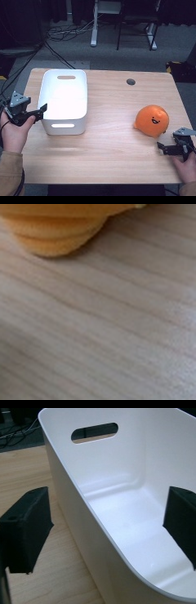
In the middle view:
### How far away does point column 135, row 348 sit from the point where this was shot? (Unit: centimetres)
10.6 cm

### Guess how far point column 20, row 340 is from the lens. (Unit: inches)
4.3 in

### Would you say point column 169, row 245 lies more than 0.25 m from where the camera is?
No

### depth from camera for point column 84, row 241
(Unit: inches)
4.5 in

